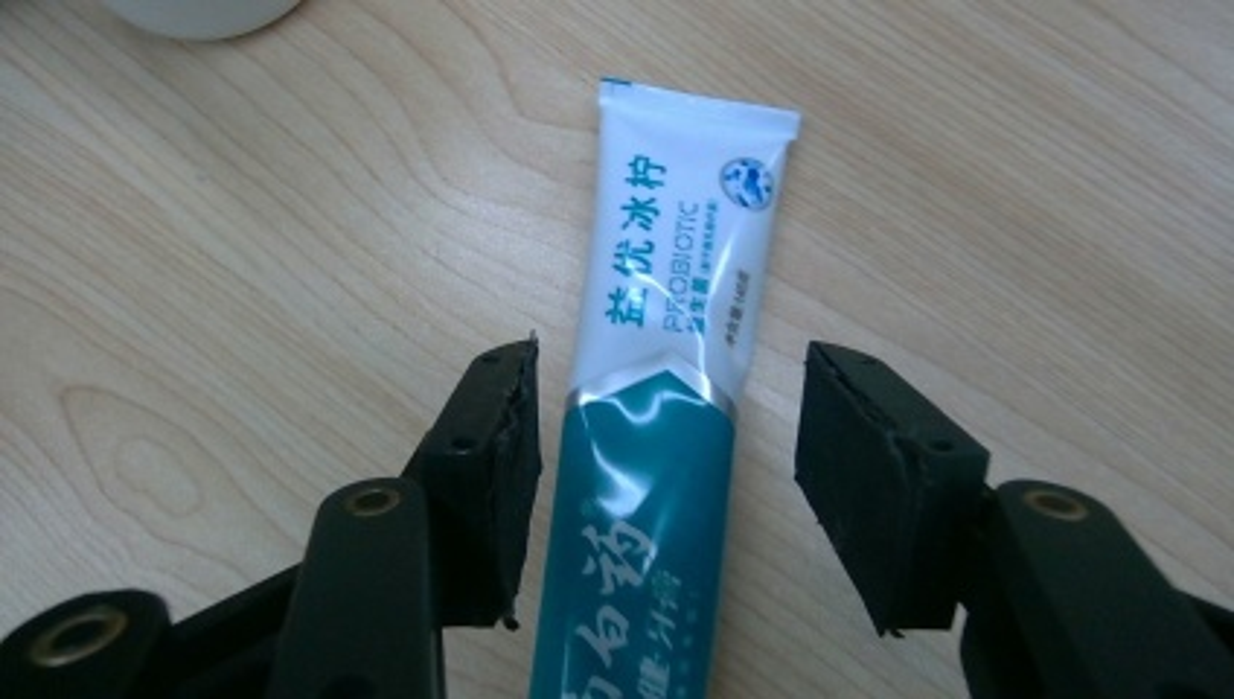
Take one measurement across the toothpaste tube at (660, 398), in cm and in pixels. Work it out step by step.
Actual size ≈ 3.2 cm
Endpoints: (572, 388), (734, 407)
Size in pixels = √((734 - 572)² + (407 - 388)²) = 163 px
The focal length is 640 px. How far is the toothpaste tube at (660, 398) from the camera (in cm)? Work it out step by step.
Depth = focal length · actual size / size in pixels = 640 · 3.2 / 163 = 12.6 cm
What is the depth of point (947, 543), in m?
0.069
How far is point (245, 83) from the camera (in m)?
0.160
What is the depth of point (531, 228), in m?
0.149
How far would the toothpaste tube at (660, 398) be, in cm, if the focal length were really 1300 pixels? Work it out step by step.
Depth = focal length · actual size / size in pixels = 1300 · 3.2 / 163 = 25.5 cm
